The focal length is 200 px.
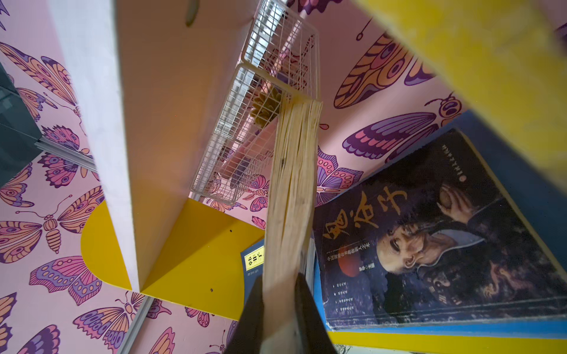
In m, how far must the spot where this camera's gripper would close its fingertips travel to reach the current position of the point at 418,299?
0.157

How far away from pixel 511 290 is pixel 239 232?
46.8cm

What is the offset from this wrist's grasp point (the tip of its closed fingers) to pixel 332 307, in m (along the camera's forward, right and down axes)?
(0.154, 0.069, 0.107)

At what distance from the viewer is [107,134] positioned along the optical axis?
0.060 m

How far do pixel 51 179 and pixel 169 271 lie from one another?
66.0 centimetres

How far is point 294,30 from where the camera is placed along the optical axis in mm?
294

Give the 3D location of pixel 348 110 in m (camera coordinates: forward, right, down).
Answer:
(0.387, 0.136, -0.112)

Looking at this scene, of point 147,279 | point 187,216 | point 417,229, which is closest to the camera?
point 417,229

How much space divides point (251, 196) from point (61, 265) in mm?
615

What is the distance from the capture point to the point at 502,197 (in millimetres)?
149

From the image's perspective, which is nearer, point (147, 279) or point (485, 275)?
point (485, 275)

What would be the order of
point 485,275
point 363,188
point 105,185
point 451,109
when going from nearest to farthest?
point 105,185 < point 485,275 < point 363,188 < point 451,109

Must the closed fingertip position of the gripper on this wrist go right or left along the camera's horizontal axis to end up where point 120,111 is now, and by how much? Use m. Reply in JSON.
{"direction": "left", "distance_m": 0.041}

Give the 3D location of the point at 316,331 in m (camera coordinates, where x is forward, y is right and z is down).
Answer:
(0.061, 0.012, 0.045)

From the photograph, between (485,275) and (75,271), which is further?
(75,271)

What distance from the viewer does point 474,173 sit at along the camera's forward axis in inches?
6.68

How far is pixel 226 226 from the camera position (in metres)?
0.509

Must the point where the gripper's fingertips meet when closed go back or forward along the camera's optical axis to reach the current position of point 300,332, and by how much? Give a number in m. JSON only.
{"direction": "back", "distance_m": 0.032}

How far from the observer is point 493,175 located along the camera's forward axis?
16.0 centimetres

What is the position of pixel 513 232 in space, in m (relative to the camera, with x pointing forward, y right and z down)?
(0.138, 0.163, 0.039)

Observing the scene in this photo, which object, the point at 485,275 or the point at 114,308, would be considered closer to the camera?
the point at 485,275

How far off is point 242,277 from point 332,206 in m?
0.297

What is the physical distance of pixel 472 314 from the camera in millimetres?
142

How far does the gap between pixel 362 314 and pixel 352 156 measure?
32.1cm

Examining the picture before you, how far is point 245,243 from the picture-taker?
1.671ft

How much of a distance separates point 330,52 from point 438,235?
28.0 cm

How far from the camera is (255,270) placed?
1.407 ft
